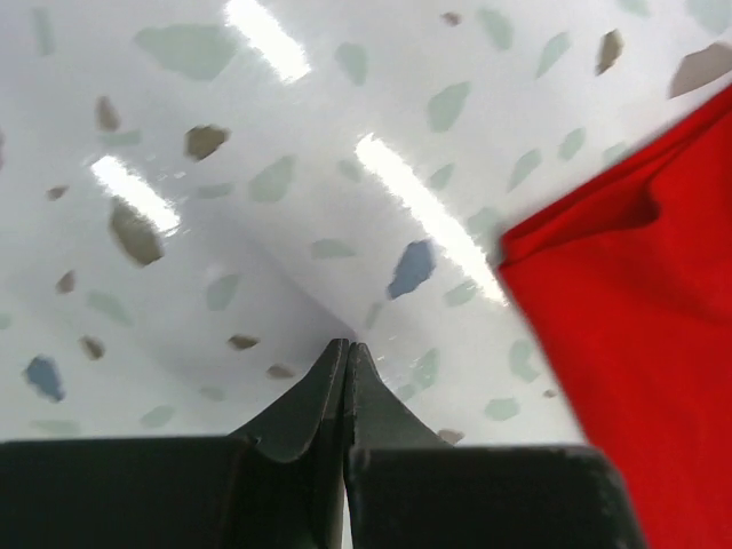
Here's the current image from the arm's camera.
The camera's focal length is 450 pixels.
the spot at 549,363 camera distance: 17 cm.
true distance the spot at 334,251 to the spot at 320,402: 6 cm.
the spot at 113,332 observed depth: 14 cm.
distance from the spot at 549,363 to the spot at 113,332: 15 cm.
